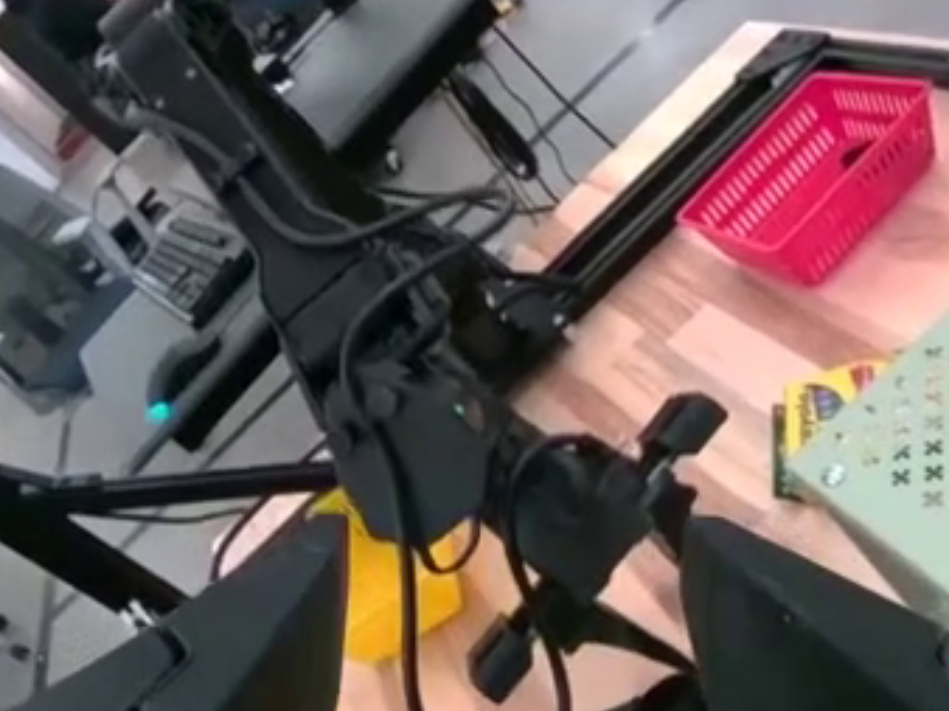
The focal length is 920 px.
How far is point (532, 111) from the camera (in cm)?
342.3
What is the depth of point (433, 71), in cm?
115.5
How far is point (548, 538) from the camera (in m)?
0.399
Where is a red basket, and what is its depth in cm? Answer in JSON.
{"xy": [863, 167], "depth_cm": 58.8}
